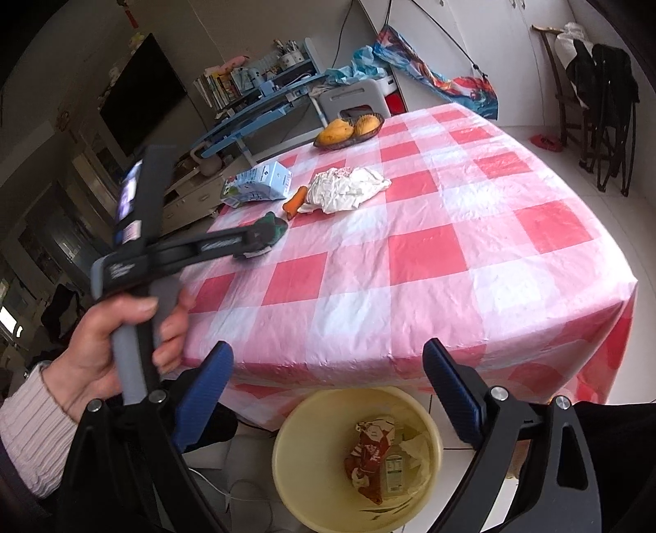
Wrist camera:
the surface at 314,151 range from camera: 46 cm
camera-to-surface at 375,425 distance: 39 cm
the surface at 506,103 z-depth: 79 cm
